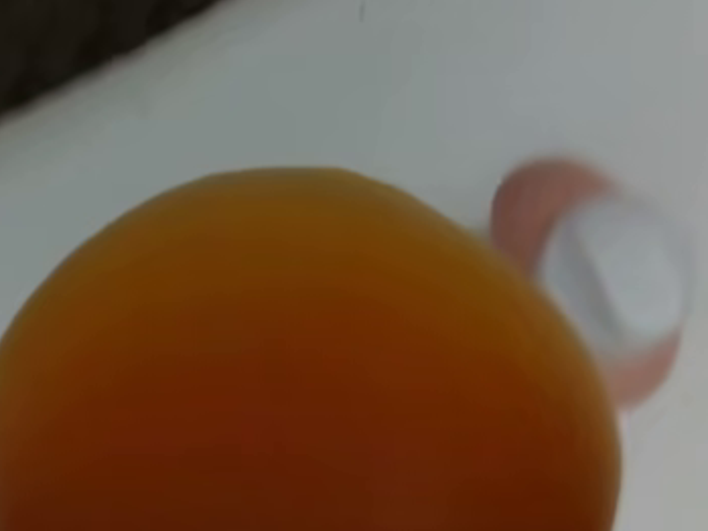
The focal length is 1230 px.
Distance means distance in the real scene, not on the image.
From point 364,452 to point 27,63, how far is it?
22.7cm

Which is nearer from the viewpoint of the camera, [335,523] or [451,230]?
[335,523]

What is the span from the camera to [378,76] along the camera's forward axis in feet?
1.110

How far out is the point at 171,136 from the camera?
33.1 centimetres

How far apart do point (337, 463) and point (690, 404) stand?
260 mm

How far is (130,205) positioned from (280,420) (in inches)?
9.83

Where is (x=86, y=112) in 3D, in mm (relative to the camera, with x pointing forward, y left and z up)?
(330, 73, 42)

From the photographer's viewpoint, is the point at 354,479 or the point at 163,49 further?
the point at 163,49

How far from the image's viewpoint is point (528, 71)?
0.342m

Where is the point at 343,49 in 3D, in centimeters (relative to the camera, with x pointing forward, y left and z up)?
(33.9, 0.3, 5.9)

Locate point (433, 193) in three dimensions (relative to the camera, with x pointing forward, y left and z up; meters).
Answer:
(0.333, -0.021, 0.019)

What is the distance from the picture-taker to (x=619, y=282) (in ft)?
0.693

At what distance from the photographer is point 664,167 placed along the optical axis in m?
0.339

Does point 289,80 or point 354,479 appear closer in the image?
point 354,479

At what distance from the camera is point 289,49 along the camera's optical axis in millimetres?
338

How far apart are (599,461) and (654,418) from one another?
24mm

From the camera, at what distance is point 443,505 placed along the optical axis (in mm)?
85

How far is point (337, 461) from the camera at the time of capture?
8.4 centimetres

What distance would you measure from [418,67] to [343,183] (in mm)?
41

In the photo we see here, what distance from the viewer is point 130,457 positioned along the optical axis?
85 mm

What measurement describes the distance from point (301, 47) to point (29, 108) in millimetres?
76
